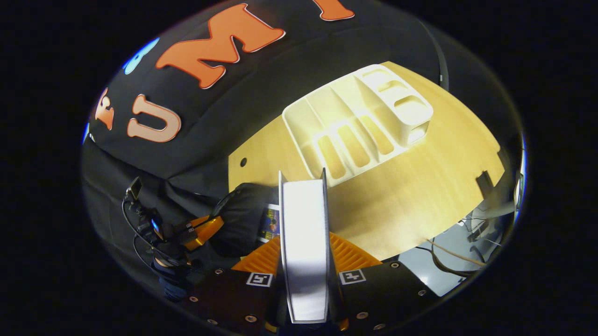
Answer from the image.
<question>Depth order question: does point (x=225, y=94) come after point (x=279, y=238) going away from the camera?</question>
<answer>yes</answer>
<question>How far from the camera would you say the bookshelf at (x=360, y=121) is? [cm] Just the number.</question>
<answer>44.5</answer>
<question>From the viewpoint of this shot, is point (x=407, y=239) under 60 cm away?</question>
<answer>yes</answer>
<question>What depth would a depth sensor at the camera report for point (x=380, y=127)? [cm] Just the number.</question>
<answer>40.7</answer>
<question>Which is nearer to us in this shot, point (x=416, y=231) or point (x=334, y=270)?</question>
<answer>point (x=334, y=270)</answer>
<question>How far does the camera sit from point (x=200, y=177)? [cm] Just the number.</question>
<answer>86.5</answer>
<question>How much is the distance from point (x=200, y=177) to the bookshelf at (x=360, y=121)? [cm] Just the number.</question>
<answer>100.9</answer>
